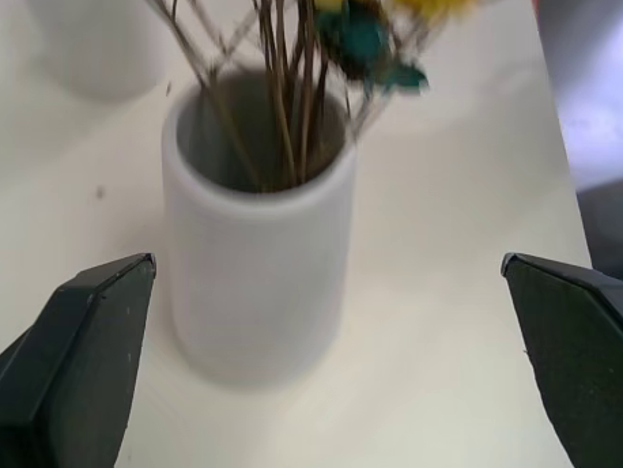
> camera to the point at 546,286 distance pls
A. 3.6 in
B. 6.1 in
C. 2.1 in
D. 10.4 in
A.
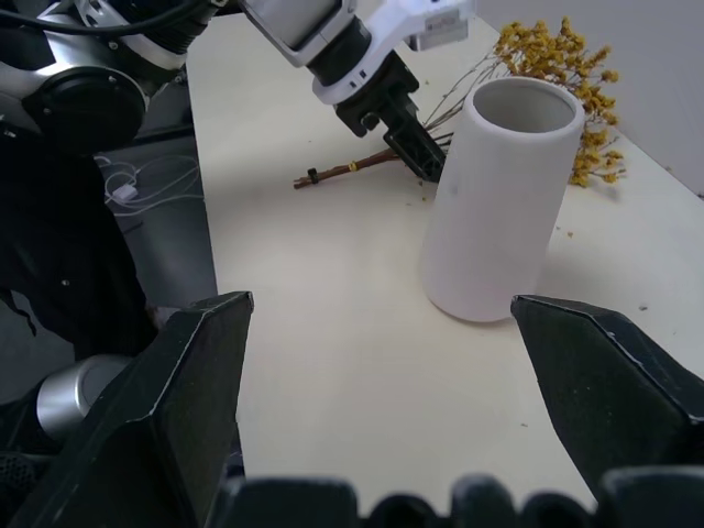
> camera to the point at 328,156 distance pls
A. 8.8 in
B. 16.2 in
B.
